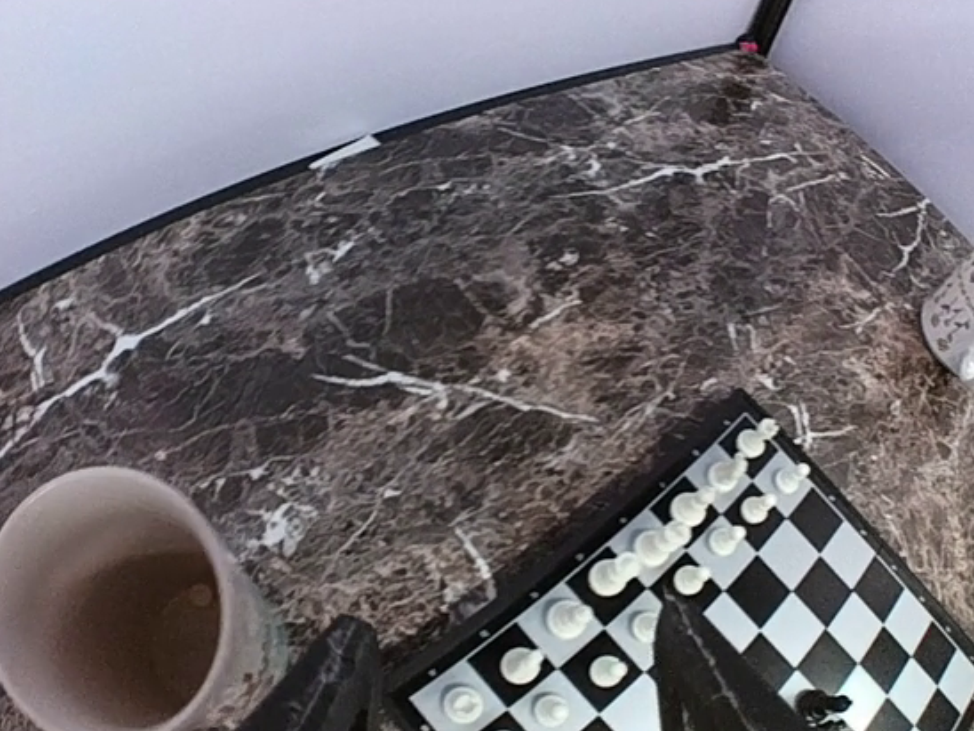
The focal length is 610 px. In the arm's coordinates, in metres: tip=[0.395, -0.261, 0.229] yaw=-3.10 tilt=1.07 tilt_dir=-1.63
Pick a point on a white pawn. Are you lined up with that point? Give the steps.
White pawn: pixel (754, 509)
Going straight down, the gripper lands at: (446, 684)
Error right in the picture ~ 0.169 m
Error up in the picture ~ 0.087 m
Picture right, in the arm's axes = (cos(yaw), sin(yaw)) = (cos(-3.10), sin(-3.10)) = (-0.999, -0.042)
Picture up, in the arm's axes = (-sin(yaw), cos(yaw)) = (0.042, -0.999)
Move = error right * picture right + error up * picture up = 0.169 * (-0.999, -0.042) + 0.087 * (0.042, -0.999) = (-0.165, -0.094) m
Target = tip + move = (0.395, -0.261) + (-0.165, -0.094) = (0.230, -0.355) m
Length of the move = sqrt((-0.165)**2 + (-0.094)**2) = 0.190 m
Lined up (within 0.02 m)? 0.190 >= 0.02, so no
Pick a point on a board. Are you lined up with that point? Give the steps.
Board: pixel (816, 603)
Going straight down, the gripper lands at: (446, 684)
Error right in the picture ~ 0.207 m
Error up in the picture ~ 0.029 m
Picture right, in the arm's axes = (cos(yaw), sin(yaw)) = (cos(-3.10), sin(-3.10)) = (-0.999, -0.042)
Picture up, in the arm's axes = (-sin(yaw), cos(yaw)) = (0.042, -0.999)
Move = error right * picture right + error up * picture up = 0.207 * (-0.999, -0.042) + 0.029 * (0.042, -0.999) = (-0.206, -0.038) m
Target = tip + move = (0.395, -0.261) + (-0.206, -0.038) = (0.189, -0.299) m
Length of the move = sqrt((-0.206)**2 + (-0.038)**2) = 0.209 m
Lined up (within 0.02 m)? 0.209 >= 0.02, so no
